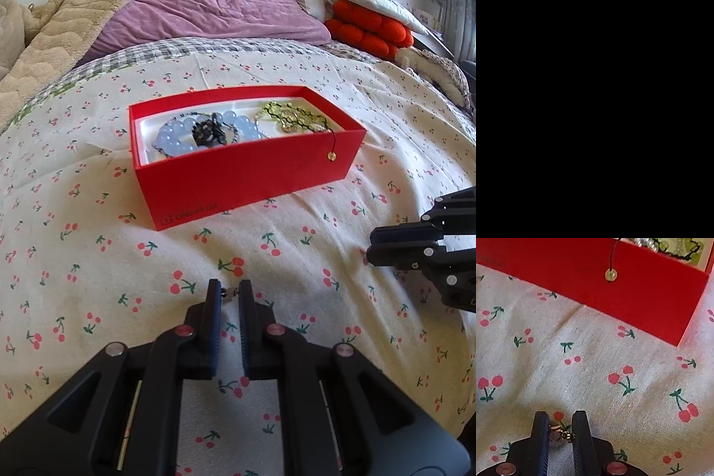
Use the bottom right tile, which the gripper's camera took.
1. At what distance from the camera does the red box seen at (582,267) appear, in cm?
13.7 cm
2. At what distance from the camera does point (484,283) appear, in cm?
17.2 cm
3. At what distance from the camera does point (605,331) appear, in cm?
15.0 cm
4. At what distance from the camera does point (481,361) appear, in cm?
14.2 cm
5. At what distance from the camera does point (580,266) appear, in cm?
13.7 cm
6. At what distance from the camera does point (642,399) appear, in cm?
13.0 cm
